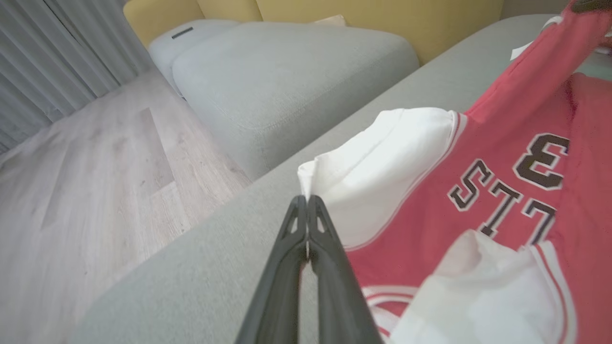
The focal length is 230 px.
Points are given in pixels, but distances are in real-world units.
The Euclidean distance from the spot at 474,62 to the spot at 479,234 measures 0.353 m.
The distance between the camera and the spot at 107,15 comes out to 2.403 m.
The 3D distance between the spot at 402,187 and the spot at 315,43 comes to 0.694 m.
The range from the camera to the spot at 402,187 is 0.151 m.
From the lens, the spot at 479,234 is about 0.194 m away.
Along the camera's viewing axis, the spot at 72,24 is 2.279 m out.
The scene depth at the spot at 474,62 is 0.393 m.
